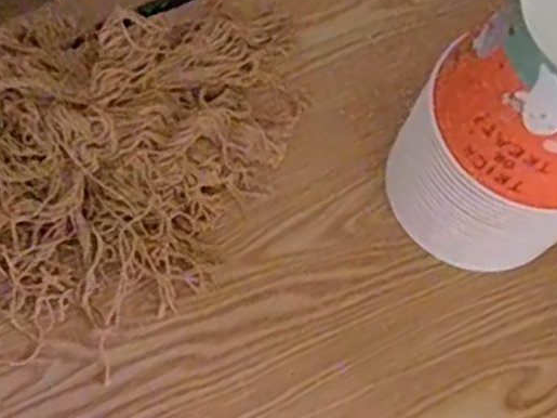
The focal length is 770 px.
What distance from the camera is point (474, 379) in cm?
67.6

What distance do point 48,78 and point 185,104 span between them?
0.412 ft

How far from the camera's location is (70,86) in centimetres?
66.3

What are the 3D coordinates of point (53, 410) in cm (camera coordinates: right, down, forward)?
(-18.7, 16.8, 63.0)

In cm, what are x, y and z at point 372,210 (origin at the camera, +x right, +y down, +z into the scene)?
(8.4, 0.1, 71.5)

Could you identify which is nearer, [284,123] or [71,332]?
[71,332]

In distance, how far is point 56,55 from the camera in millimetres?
685

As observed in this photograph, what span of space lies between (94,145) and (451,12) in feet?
1.316

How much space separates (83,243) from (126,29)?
0.198 meters

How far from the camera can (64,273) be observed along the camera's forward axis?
2.138 ft

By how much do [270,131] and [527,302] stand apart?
0.269 meters

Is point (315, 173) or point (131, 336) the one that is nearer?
point (131, 336)

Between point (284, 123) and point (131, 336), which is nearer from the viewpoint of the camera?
point (131, 336)

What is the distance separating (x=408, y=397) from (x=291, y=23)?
0.370 m

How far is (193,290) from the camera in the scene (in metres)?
0.669

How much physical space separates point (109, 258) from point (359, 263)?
22.1cm

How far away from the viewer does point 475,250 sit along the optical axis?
694 millimetres

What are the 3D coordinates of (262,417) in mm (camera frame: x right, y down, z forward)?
(-14, 172, 646)

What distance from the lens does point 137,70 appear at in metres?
0.680

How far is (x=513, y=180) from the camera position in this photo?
22.20 inches

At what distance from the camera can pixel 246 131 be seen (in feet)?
2.334
